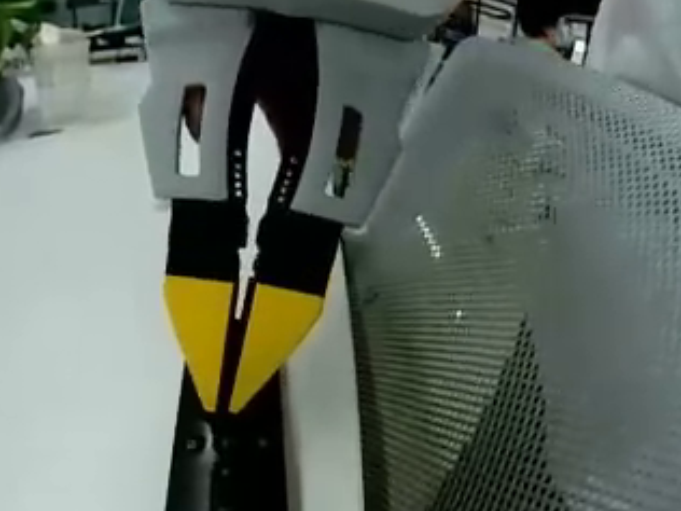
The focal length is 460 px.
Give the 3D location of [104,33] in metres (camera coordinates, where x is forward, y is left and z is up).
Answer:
(1.377, 0.782, 0.867)

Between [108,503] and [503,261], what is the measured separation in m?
0.195

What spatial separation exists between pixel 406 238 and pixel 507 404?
118 millimetres

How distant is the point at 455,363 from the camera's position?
20.0 centimetres

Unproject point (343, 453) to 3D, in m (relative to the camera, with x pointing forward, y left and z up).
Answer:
(0.152, -0.003, -0.070)

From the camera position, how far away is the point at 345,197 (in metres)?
0.126

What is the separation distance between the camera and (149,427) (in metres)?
0.148

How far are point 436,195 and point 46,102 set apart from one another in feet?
1.752

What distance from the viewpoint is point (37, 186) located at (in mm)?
343

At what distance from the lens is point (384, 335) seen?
0.754 feet

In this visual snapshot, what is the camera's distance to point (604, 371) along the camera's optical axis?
5.98 inches

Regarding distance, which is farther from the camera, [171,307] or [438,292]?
[438,292]

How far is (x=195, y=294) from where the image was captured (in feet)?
0.397

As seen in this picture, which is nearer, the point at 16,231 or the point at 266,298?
the point at 266,298

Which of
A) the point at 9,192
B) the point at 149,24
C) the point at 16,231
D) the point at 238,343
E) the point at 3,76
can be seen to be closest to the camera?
the point at 149,24

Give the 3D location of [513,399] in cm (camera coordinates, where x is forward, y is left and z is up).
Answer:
(17.4, -7.4, -5.5)

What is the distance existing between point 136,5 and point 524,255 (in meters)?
1.847

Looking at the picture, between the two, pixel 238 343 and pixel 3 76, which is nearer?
pixel 238 343

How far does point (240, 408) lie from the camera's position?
0.442 feet

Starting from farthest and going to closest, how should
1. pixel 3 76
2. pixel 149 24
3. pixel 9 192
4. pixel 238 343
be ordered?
pixel 3 76 → pixel 9 192 → pixel 238 343 → pixel 149 24

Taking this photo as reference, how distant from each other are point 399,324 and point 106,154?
0.358m

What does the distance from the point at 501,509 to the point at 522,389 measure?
49mm

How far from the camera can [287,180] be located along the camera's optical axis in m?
0.126
